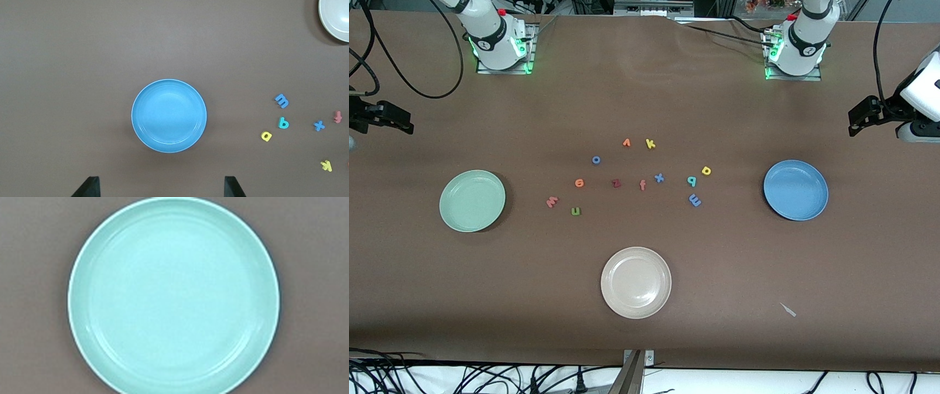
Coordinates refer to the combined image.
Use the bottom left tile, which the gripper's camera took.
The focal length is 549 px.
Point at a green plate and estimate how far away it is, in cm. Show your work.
Pixel: (174, 302)
Opposite edges: (68, 302), (279, 302)
Span in pixels = 279 - 68 = 211 px
Real span ≈ 19.8 cm
Distance = focal length · real span / span in pixels = 549 · 19.8 / 211 = 51.5 cm
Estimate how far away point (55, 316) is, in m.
0.544
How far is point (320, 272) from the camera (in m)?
0.530
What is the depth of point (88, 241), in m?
0.500
